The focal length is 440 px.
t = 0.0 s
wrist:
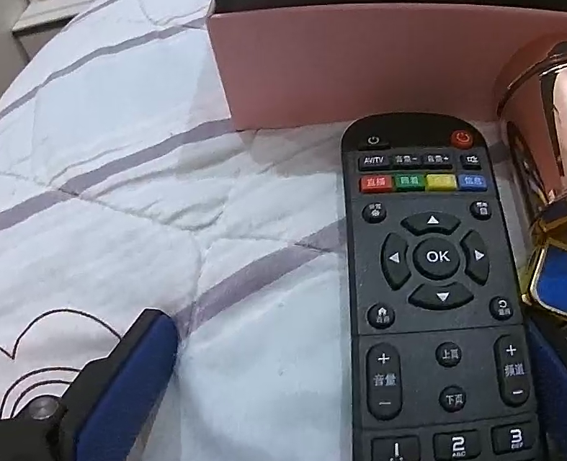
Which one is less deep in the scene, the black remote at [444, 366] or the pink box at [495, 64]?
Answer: The black remote.
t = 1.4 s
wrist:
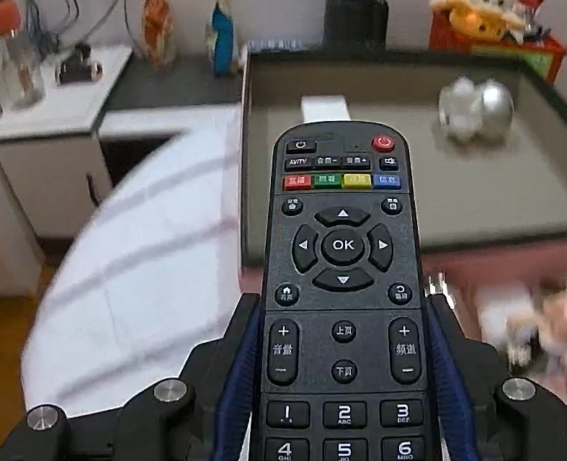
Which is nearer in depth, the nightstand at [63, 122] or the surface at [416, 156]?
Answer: The surface at [416, 156].
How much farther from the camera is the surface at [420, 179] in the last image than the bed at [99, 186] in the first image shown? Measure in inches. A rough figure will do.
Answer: 8 inches.
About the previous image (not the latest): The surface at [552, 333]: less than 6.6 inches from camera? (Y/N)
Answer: Y.
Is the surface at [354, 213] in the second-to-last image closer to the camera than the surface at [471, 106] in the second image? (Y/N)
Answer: Y.
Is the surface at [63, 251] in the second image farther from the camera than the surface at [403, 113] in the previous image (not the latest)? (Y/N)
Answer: Y.
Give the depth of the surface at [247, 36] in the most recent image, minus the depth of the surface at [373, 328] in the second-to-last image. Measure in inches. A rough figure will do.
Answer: 40 inches.
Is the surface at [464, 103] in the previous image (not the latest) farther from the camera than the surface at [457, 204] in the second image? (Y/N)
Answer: N.
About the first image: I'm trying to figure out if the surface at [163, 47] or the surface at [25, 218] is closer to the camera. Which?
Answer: The surface at [25, 218].
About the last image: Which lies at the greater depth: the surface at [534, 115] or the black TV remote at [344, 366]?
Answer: The surface at [534, 115].
